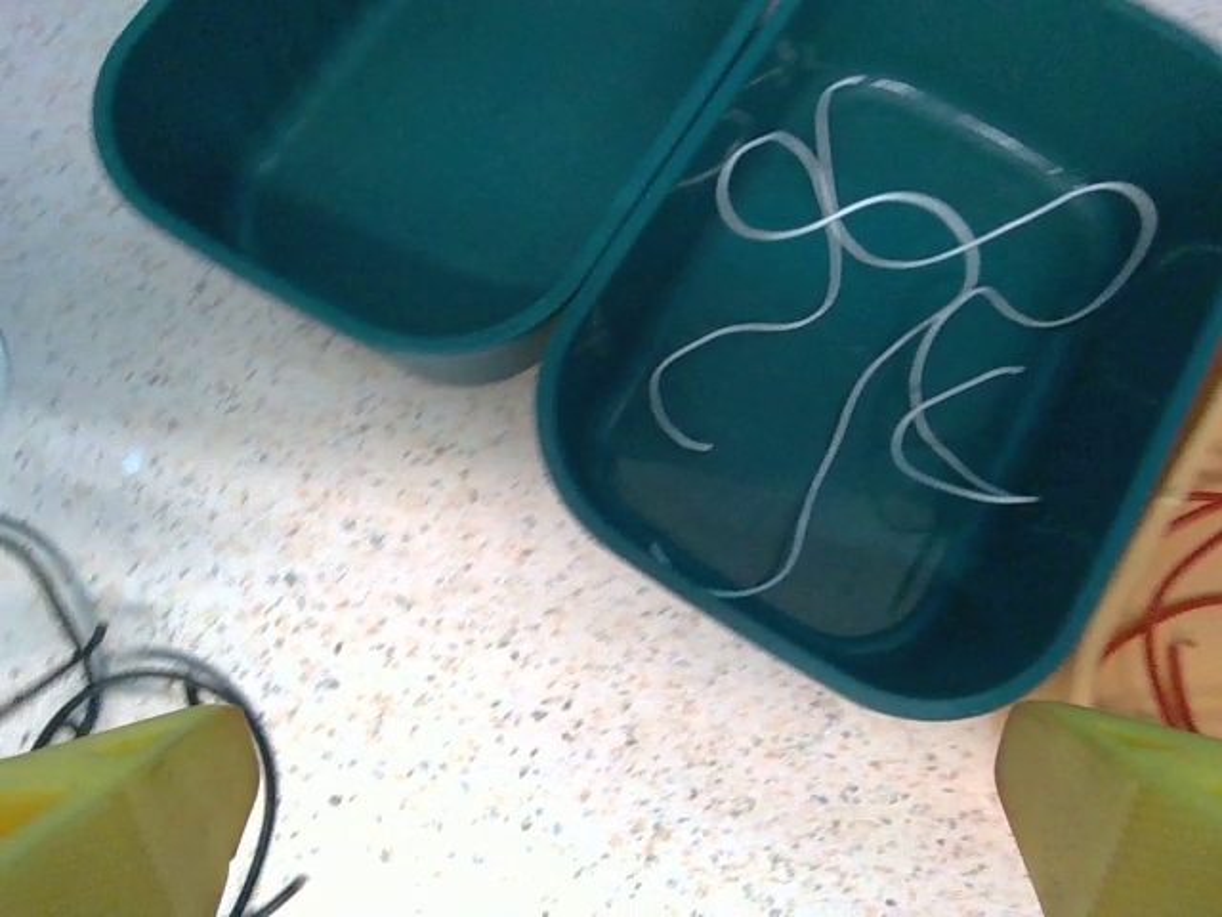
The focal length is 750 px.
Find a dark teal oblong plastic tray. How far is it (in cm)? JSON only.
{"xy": [930, 602], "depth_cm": 25.4}
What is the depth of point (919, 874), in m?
0.241
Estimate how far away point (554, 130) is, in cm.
29.6
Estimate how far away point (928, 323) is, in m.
0.280
